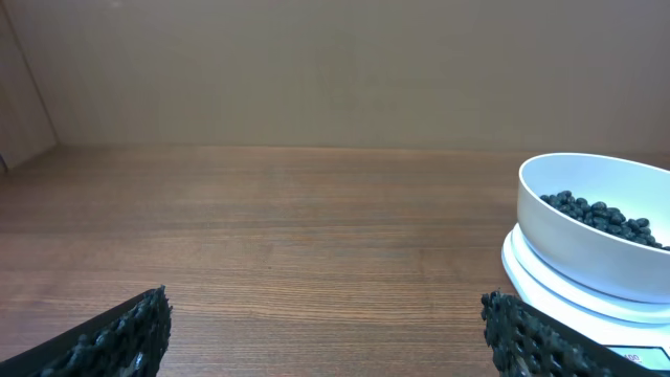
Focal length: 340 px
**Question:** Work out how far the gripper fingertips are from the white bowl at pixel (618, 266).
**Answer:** 9.8 inches

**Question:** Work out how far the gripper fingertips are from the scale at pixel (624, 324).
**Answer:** 11.4 inches

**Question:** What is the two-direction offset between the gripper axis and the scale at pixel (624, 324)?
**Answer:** 8.9 inches right, 5.4 inches down

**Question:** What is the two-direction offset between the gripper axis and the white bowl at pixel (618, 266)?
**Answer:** 7.9 inches right, 3.2 inches down

